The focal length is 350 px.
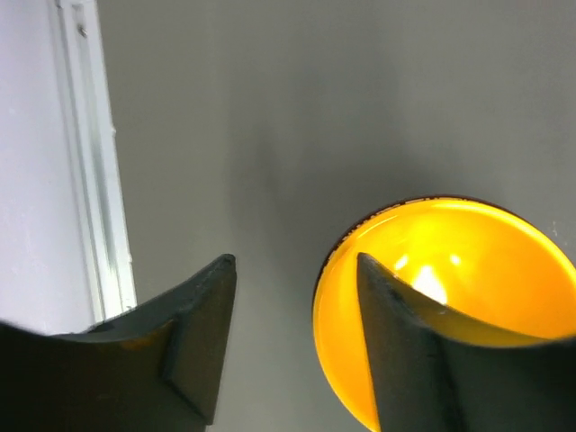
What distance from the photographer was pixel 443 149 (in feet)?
0.684

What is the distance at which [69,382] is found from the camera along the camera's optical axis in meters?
0.047

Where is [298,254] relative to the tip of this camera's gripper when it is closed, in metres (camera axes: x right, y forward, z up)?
(0.003, 0.086, -0.006)

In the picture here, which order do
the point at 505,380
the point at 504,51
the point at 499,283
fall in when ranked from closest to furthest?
the point at 505,380 < the point at 499,283 < the point at 504,51

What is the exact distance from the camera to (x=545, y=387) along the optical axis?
0.039 metres

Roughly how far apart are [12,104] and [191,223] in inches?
6.62

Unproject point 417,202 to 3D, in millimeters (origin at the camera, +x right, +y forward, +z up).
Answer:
(54, 152, 6)

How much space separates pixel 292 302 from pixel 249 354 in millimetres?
51

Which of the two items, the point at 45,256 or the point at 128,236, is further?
the point at 45,256

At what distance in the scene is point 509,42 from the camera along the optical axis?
0.639ft

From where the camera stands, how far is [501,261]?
16.6 centimetres

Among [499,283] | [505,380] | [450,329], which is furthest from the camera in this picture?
[499,283]

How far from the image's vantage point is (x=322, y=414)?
24.4cm

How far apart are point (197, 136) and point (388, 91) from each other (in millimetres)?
128

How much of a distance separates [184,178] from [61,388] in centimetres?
21.2

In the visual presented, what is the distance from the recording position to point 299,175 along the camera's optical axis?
22.9 cm

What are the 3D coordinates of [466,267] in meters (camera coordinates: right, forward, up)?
(0.091, 0.183, -0.027)

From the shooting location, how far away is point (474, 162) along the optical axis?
0.675 ft

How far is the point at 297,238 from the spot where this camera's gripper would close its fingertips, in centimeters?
8.5

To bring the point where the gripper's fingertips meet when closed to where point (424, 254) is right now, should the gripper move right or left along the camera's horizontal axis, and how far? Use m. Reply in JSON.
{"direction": "right", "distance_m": 0.071}

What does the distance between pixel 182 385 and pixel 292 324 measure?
0.167 m

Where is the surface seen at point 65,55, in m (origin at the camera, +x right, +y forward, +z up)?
(-0.187, 0.286, 0.133)

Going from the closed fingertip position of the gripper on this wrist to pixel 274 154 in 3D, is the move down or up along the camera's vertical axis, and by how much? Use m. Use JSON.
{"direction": "up", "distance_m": 0.060}

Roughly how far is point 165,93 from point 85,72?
90mm

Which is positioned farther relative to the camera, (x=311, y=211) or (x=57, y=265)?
(x=57, y=265)

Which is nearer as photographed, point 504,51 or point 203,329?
point 203,329

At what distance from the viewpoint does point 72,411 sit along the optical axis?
0.048 meters
